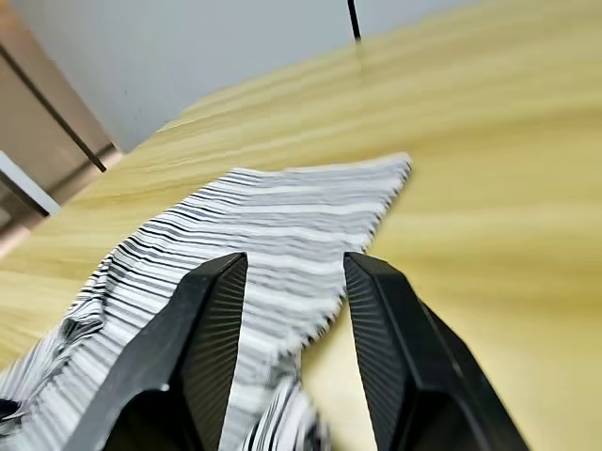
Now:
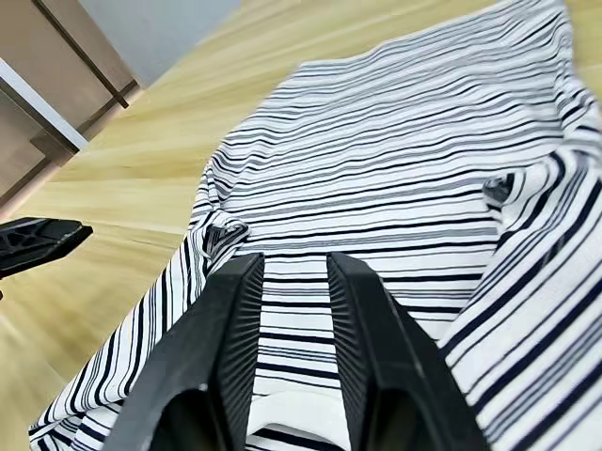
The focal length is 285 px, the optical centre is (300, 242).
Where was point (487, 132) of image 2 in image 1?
hidden
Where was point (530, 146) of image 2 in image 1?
hidden
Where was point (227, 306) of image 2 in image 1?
on the gripper
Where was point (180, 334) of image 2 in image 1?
on the gripper
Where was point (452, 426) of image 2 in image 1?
on the gripper
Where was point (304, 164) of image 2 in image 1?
hidden
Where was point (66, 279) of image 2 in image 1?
out of view
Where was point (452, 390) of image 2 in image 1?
on the gripper
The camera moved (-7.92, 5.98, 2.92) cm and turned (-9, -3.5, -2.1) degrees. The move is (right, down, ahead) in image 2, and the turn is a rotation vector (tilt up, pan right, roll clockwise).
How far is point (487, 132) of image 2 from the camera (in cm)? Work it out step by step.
Same point in image 1: hidden, so can't triangulate
Depth ≈ 19.5 cm
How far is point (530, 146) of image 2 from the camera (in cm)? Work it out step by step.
Same point in image 1: hidden, so can't triangulate
Depth ≈ 17.0 cm
